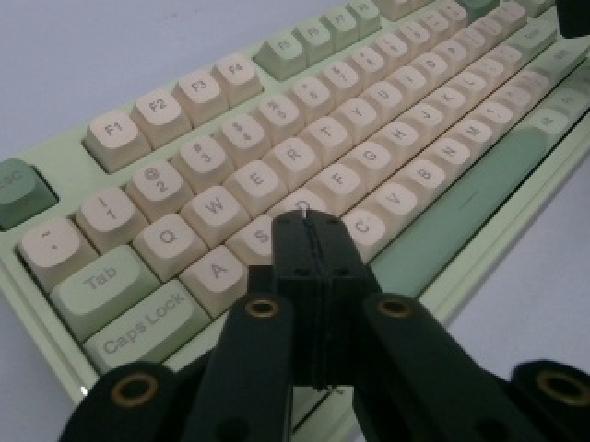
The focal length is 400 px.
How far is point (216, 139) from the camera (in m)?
0.15
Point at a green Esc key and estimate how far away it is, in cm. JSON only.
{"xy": [15, 196], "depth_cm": 12.5}
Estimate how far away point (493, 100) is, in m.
0.19
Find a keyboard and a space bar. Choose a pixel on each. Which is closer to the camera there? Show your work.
Keyboard: pixel (410, 116), depth ≈ 17.1 cm
Space bar: pixel (406, 266), depth ≈ 13.2 cm
Depths: 13.2 < 17.1
Closer: space bar
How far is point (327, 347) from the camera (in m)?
0.07
